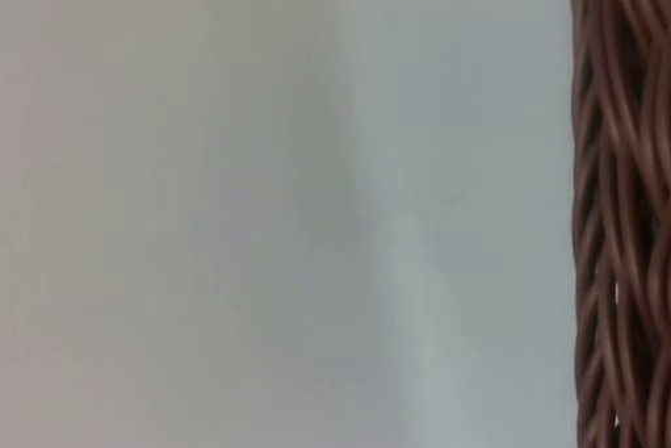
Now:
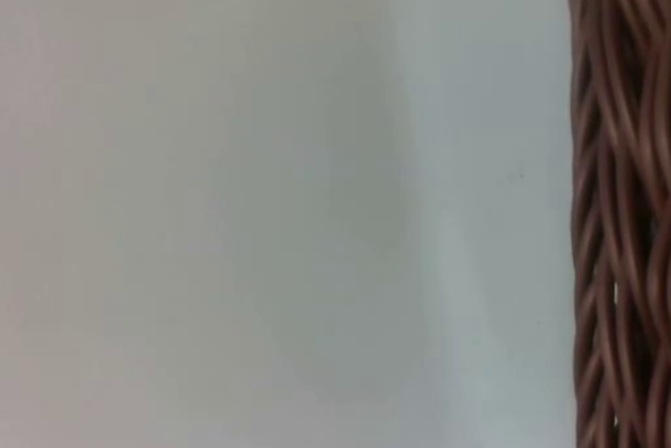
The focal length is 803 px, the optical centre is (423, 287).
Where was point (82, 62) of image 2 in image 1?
[9, 95]
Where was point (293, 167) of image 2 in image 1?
[230, 196]
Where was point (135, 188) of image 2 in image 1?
[67, 221]
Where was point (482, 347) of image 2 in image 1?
[427, 370]
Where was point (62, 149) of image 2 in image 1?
out of view
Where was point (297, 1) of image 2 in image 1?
[231, 30]
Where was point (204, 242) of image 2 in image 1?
[139, 274]
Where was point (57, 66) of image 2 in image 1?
out of view
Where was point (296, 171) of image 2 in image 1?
[233, 199]
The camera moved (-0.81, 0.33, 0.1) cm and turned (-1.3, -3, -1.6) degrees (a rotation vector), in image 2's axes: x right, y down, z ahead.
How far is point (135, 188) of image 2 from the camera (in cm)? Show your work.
In image 1: (67, 221)
Lens distortion: small
With the camera's turn undone = (67, 221) rotated by (1.3, 3, 1.6) degrees = (118, 195)
Disparity in x = 118 - 135 = -17 px
Pixels from centre = 118 - 423 = -305 px
Depth = (focal length * move right - pixels from centre * move ahead) / disparity = (803 * (-0.81) - (-305) * 0.1) / (-17) = (-650.43 - (-30.5)) / (-17) = -619.93 / (-17) = 36.5 cm
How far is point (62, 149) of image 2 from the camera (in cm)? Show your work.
In image 1: out of view, so can't triangulate
Estimated depth: about 35.2 cm
